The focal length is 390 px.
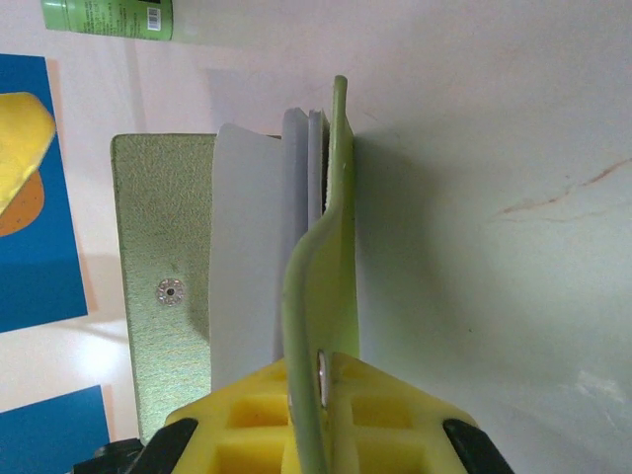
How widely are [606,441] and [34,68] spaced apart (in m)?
0.760

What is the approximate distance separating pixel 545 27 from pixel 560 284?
0.057 metres

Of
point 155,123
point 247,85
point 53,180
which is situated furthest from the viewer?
point 53,180

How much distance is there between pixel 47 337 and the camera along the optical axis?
0.609 meters

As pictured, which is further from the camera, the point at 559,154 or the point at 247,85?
the point at 247,85

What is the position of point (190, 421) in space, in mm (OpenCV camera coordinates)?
(-21, 30, 64)

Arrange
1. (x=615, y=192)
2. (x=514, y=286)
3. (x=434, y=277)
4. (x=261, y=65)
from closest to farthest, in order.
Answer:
(x=615, y=192)
(x=514, y=286)
(x=434, y=277)
(x=261, y=65)

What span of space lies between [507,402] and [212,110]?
0.279 meters

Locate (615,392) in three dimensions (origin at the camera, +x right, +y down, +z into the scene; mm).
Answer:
(64, 33, 82)

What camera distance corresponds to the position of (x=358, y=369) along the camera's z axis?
0.082 metres

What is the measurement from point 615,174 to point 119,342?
73.4cm

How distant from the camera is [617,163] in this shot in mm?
76

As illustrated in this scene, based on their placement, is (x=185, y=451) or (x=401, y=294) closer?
(x=185, y=451)

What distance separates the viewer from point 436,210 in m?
0.118

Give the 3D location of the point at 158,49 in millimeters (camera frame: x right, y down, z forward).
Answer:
(-187, -225, 463)

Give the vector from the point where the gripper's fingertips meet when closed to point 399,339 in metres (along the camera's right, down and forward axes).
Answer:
(0.030, 0.004, 0.048)

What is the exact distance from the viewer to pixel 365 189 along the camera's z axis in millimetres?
147

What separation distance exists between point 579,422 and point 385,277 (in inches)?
2.80

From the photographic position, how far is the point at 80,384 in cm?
63.6

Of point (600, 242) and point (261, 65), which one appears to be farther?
point (261, 65)

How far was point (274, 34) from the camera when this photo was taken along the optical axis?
0.644 feet

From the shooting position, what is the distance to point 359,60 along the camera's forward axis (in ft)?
0.459

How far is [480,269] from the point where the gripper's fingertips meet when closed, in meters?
0.053

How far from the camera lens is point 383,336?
150 mm

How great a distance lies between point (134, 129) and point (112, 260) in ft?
0.738

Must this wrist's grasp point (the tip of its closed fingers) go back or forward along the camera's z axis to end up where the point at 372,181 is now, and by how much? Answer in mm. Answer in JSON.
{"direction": "forward", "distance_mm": 49}

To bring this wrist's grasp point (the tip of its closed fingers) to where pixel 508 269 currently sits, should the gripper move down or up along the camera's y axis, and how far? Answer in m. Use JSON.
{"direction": "up", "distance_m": 0.025}
